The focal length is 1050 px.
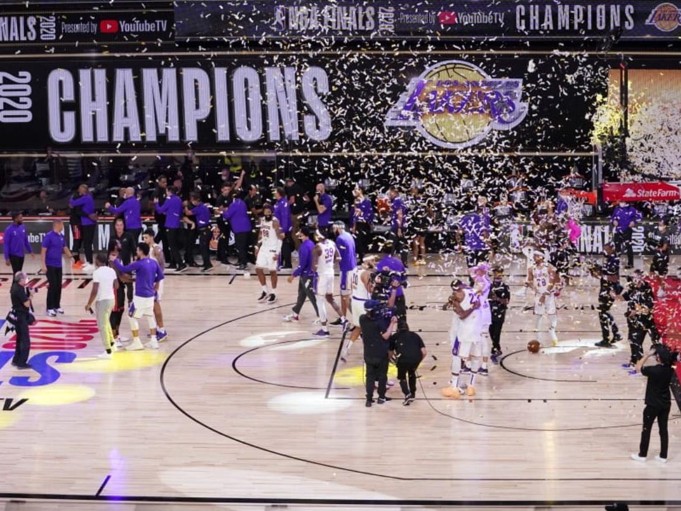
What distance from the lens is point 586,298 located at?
60.2ft

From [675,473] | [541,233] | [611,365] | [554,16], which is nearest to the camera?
[675,473]

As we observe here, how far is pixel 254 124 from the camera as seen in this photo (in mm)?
22806

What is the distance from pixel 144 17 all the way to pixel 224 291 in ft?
23.2

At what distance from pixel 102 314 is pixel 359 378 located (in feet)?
12.2

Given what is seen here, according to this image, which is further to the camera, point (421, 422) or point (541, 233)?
point (541, 233)

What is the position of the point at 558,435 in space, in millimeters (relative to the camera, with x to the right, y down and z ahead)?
(2436, 2017, 11743)

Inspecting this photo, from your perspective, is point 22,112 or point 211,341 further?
point 22,112

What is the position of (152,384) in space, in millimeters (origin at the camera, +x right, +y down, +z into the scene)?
(-2458, 1690, 13626)

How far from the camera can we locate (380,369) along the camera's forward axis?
1248 centimetres

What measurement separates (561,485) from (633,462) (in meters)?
1.03

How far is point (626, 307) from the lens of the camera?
667 inches

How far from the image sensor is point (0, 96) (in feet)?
76.1

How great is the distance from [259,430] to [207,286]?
8118mm

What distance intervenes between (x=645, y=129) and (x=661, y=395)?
47.3 feet

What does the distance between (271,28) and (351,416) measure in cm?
1197

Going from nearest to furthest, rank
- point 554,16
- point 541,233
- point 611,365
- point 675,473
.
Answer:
point 675,473 → point 611,365 → point 541,233 → point 554,16

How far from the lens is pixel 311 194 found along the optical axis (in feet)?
75.1

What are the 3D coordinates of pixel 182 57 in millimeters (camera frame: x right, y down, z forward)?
(-3444, -4315, 22723)

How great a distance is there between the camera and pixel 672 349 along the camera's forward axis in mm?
14090

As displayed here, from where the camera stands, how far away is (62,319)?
17.1 metres

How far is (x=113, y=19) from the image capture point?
22.8 metres
